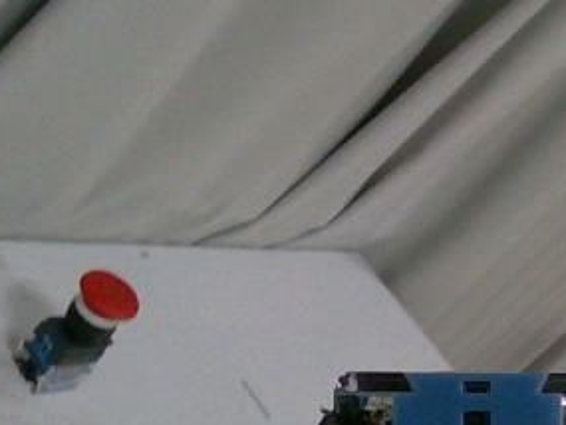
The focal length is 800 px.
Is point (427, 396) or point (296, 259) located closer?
point (427, 396)

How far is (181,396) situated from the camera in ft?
1.90

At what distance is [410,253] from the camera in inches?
39.59

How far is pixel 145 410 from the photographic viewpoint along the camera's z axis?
21.29 inches

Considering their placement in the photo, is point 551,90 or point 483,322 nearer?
point 551,90

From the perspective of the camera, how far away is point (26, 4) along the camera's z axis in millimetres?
407

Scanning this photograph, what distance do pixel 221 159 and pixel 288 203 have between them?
0.13 metres

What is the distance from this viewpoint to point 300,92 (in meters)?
0.61

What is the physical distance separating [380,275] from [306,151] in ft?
1.29

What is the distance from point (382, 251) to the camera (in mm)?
1008

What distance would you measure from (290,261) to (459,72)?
313 mm

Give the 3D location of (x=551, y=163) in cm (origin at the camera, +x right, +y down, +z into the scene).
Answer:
(31.6, -5.8, 90.7)

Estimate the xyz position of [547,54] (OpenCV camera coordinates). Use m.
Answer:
(0.246, -0.147, 0.719)

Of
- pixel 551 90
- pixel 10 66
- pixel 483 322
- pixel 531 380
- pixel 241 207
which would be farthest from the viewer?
pixel 483 322

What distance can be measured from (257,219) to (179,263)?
8.1 cm

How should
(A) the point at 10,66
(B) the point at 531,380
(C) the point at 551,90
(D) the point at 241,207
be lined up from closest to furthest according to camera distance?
1. (B) the point at 531,380
2. (A) the point at 10,66
3. (D) the point at 241,207
4. (C) the point at 551,90

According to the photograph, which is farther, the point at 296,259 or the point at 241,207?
the point at 296,259

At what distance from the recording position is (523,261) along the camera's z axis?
1072mm

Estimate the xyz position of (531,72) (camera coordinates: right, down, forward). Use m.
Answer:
(0.235, -0.133, 0.732)

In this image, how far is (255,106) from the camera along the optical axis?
59.7cm

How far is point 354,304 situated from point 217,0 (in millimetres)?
519

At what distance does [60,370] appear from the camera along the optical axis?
0.49m

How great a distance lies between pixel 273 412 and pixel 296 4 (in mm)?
320
